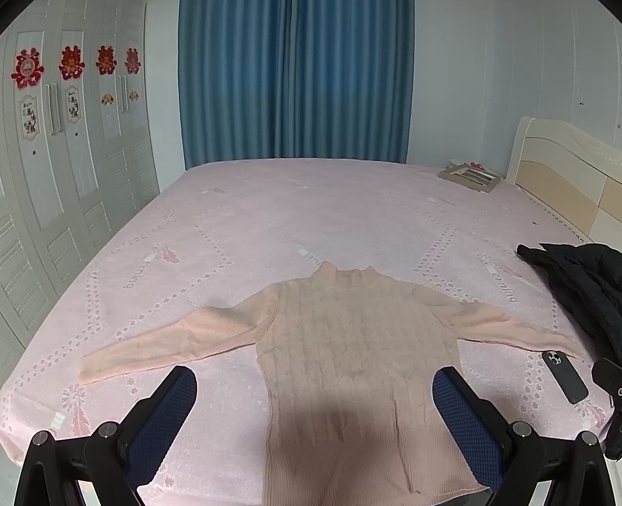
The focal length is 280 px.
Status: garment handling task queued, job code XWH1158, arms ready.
Would the spot at column 304, row 403 be farther from the viewpoint than the pink bed located at column 320, row 208? -> no
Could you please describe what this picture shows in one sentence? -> A light pinkish-beige sweater is spread out on a pink patterned bed in a bedroom, with two robot gripper arms reaching in from the bottom of the view.
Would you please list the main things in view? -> Bed, sweater, curtains, wardrobe, headboard, black garment, dark handheld object, grippers
Find out if the pink sweater located at column 348, row 382 is farther than 72 centimeters from the camera -> no
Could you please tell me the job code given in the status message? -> XWH1158
